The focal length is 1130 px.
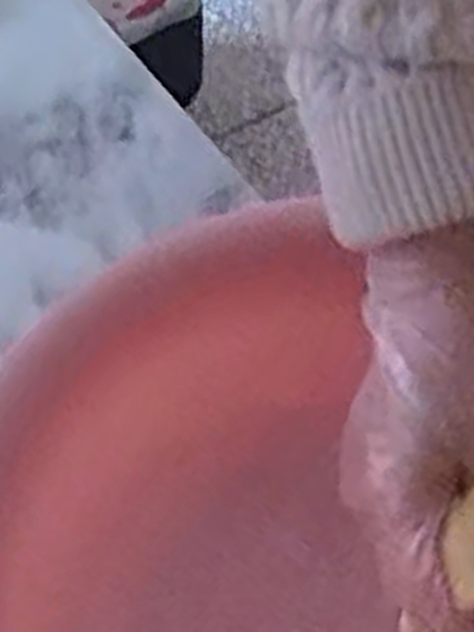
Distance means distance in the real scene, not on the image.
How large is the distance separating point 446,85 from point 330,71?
43 mm

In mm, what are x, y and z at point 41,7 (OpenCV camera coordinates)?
(-151, -239, 863)

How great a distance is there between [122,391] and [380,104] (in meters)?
0.21

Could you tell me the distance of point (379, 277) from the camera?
0.42m

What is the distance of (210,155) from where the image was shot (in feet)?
2.55

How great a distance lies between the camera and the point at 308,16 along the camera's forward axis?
40.6 centimetres

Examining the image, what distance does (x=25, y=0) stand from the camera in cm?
87.0

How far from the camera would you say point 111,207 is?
29.23 inches

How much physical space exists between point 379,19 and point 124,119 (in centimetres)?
42.4

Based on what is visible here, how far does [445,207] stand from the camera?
396mm

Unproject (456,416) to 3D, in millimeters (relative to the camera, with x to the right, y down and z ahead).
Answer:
(76, 35, 402)

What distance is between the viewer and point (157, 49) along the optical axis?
4.386ft

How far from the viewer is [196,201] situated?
2.457ft

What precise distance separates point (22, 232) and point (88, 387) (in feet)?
0.73

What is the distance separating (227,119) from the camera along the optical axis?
5.131ft

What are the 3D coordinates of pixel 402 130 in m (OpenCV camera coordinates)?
(0.057, -0.064, 0.399)
